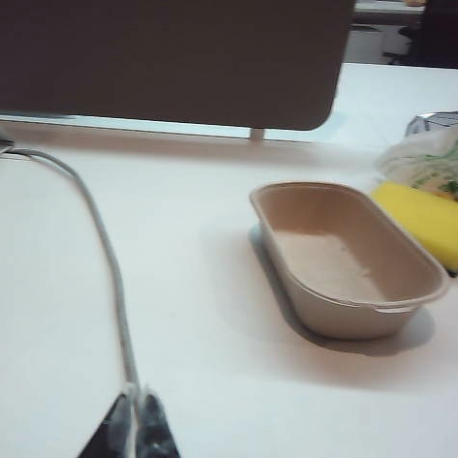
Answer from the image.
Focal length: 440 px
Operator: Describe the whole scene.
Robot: A white table holds an empty beige container with rounded ends, with a yellow object and a clear plastic bag at the right edge. A grey cable runs down the left side toward the dark gripper tips at the bottom. A large dark panel stands across the top, and part of a room is visible behind it.
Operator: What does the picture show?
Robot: An empty beige container sits on a white table, with a yellow object and a plastic bag to its right and a dark panel behind it.
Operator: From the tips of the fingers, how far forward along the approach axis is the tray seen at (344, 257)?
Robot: approximately 28.7 centimeters
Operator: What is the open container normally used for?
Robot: Holding food
